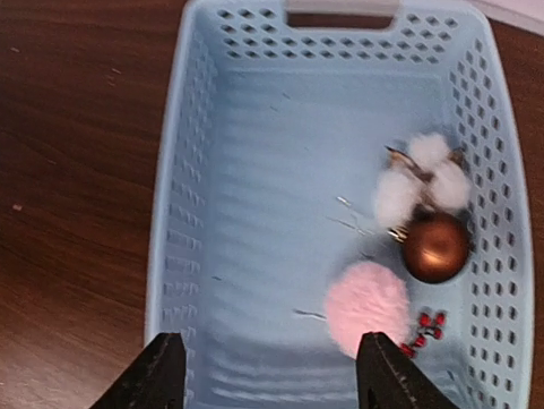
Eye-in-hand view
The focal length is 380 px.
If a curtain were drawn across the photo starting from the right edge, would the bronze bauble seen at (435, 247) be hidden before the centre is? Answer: yes
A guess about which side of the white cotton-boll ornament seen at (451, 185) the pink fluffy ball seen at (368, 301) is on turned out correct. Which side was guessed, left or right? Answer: left
